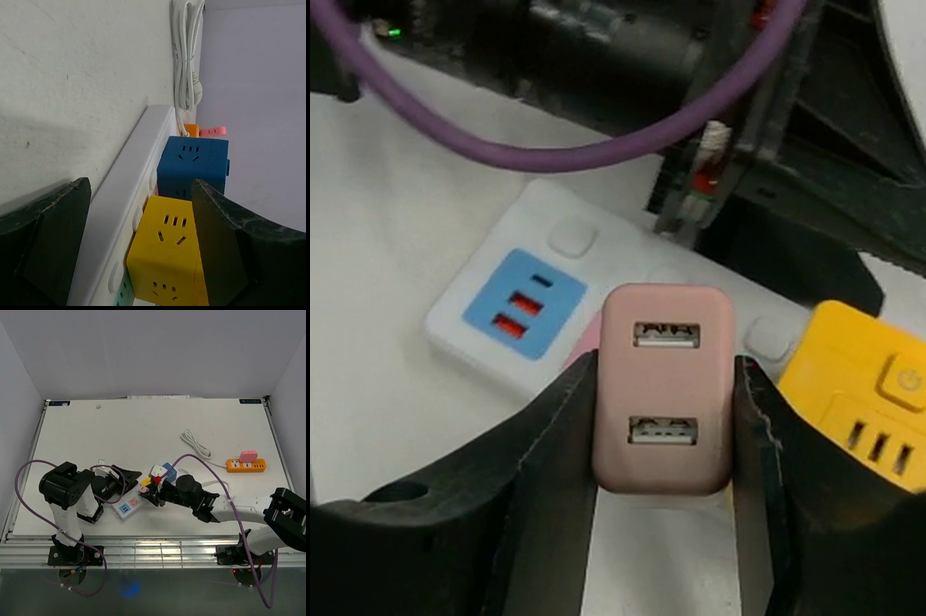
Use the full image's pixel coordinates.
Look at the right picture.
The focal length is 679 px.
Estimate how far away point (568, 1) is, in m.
0.20
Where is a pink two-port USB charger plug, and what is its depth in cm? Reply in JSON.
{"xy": [662, 442], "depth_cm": 12.4}
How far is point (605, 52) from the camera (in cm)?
20.5
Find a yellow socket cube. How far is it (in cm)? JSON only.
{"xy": [904, 399], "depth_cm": 19.7}
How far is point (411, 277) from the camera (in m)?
0.28
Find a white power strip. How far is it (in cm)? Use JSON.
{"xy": [516, 304], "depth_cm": 25.6}
